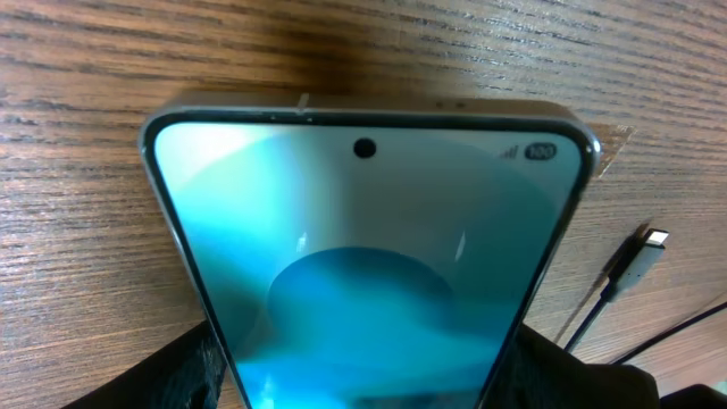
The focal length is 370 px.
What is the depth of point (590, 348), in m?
0.226
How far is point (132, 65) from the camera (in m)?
0.056
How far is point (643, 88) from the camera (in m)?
0.101
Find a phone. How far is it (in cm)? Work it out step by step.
Location: (367, 211)
Edges: (179, 250), (551, 255)
Size in pixels = √((551 − 179)² + (255 − 250)²) = 372 px
True size ≈ 6.5 cm
Distance from the camera = focal length × true size / size in pixels = 370 × 6.5 / 372 = 6.5 cm
